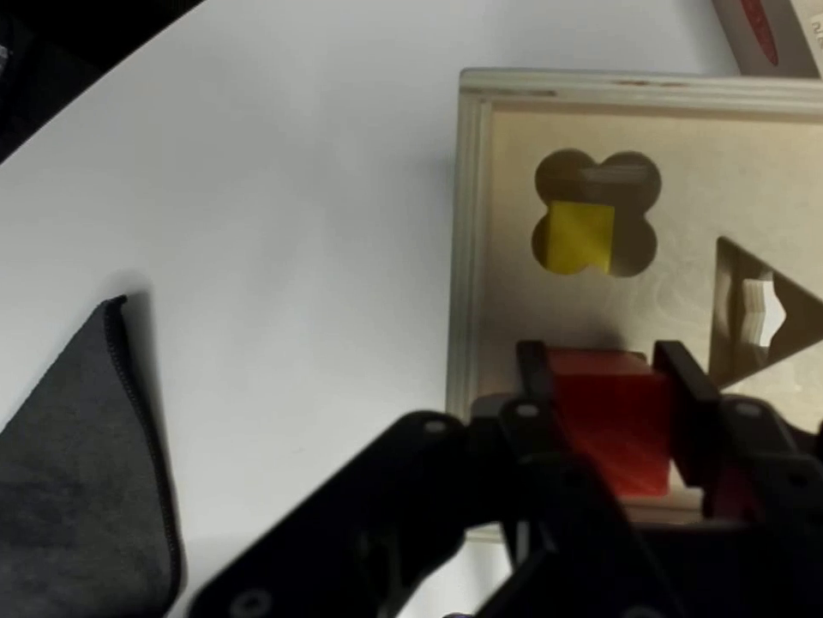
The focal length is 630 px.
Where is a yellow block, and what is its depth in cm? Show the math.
Position in the image: (581, 233)
Opposite edges: (574, 274), (579, 203)
Apparent size = sqrt((579 - 574)^2 + (274 - 203)^2) = 71 px
Actual size: about 2.1 cm
Distance = focal length * actual size / apparent size = 630 * 2.1 / 71 = 18.6 cm
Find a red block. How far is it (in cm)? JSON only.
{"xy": [620, 429], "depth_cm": 14.4}
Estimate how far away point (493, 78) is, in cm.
17.9
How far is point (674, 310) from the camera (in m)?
0.188
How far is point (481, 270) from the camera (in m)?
0.185
